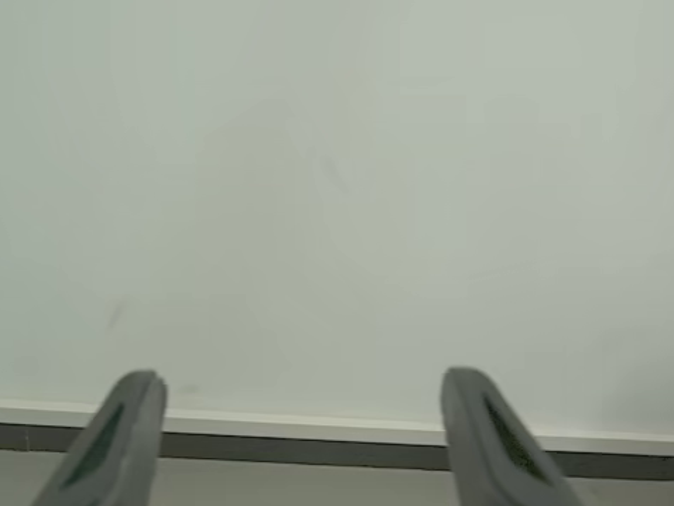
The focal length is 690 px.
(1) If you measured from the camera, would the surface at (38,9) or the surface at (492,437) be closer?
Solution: surface at (492,437)
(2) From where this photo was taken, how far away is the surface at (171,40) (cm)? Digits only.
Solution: 61.5
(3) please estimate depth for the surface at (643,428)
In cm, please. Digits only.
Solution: 86.6
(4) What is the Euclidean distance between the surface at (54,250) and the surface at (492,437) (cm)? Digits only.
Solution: 66.2
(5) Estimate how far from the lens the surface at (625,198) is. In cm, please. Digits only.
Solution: 73.0
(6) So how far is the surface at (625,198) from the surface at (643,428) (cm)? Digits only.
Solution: 32.0
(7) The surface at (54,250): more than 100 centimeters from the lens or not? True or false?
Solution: False.
